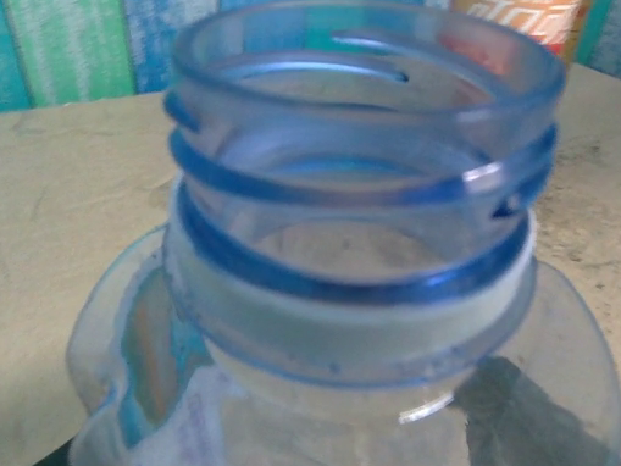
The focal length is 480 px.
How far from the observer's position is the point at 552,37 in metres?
0.223

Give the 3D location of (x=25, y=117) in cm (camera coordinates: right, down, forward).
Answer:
(-25.0, -10.1, 41.7)

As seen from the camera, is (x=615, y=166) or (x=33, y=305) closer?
(x=33, y=305)

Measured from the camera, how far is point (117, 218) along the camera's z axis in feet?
1.029

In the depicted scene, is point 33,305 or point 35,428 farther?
point 33,305

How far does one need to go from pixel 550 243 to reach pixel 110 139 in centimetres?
35.2

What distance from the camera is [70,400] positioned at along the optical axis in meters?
0.212

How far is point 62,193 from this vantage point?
0.333m

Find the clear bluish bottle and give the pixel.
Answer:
[347,284]

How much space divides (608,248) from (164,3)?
0.443m

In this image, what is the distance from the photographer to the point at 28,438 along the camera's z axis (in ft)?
0.649

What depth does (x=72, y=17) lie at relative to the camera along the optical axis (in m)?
0.427

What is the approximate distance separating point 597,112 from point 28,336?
0.579 metres

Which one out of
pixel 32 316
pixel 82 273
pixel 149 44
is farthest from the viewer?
pixel 149 44

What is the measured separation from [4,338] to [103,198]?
0.122m

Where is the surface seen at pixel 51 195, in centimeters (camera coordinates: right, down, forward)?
(-17.8, -2.6, 33.0)

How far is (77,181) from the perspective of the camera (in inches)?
13.59

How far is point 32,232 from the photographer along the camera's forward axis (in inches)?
11.74
